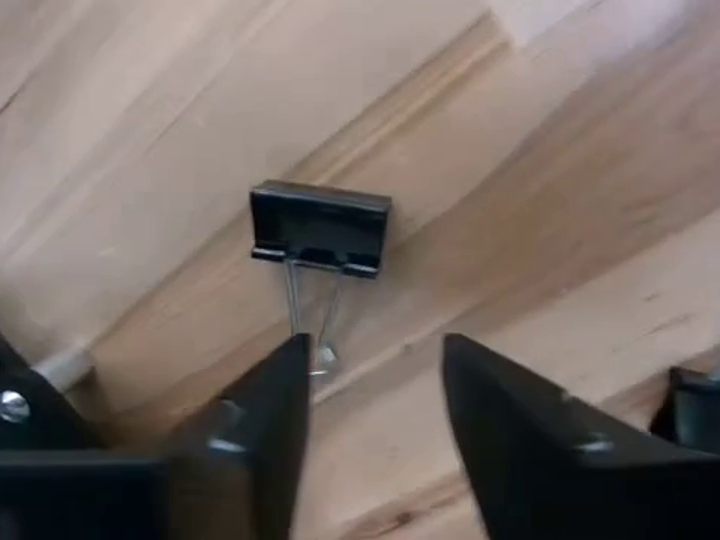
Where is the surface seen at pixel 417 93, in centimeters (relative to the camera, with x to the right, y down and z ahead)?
(1.4, -4.3, 12.0)

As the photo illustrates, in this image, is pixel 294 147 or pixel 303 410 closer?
pixel 303 410

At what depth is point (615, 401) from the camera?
139mm

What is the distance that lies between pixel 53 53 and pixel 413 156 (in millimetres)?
102

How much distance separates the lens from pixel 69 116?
0.133 m

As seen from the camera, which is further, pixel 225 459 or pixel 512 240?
pixel 512 240

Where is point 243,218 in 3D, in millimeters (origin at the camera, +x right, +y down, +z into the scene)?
(-33, -15, 136)

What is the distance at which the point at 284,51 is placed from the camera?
12.1cm

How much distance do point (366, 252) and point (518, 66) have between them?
0.188 feet

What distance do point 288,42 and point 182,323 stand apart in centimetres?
8.8

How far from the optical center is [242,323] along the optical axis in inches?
5.80

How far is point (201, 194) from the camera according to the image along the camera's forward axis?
13.6cm

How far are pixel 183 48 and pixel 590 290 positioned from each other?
0.124m

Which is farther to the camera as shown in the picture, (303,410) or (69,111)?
(69,111)

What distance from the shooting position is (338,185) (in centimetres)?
13.0

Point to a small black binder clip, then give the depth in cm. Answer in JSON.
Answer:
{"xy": [320, 230], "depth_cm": 12.8}

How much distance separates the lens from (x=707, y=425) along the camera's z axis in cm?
13.6

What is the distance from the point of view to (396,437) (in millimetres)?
153
